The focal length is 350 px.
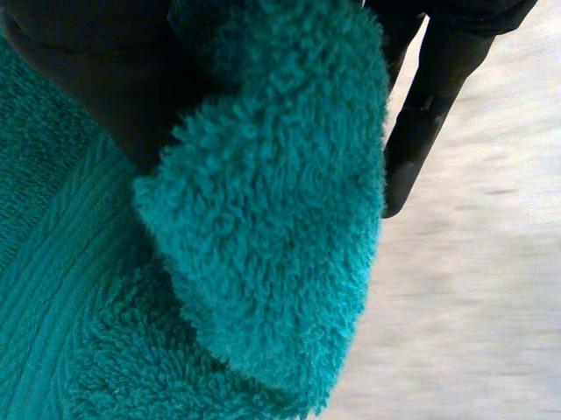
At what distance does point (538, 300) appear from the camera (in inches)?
17.75

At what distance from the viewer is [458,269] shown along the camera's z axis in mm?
488

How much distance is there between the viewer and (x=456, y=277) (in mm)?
484

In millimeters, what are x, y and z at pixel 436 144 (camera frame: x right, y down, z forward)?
(263, -103, 568)

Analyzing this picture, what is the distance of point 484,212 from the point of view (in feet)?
1.67

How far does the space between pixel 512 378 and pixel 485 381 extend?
1.25 inches

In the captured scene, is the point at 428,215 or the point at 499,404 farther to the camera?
the point at 428,215

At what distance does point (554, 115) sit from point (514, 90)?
0.233 ft

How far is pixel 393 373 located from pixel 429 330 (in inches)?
3.00

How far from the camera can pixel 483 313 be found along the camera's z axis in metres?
0.46

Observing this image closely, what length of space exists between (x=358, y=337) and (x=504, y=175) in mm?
331

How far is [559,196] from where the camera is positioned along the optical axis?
1.621 ft

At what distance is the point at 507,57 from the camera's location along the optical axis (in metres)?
0.58

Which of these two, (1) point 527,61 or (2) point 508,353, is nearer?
(2) point 508,353

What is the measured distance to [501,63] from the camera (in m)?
0.58

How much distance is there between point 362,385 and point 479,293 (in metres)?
0.20

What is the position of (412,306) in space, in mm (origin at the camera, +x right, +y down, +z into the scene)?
(189, 140, 483)

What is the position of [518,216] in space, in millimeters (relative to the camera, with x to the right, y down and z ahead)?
(349, 14, 496)

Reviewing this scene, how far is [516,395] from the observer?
0.42 metres

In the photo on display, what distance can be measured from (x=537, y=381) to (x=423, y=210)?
255 mm

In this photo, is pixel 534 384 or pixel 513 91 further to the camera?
pixel 513 91
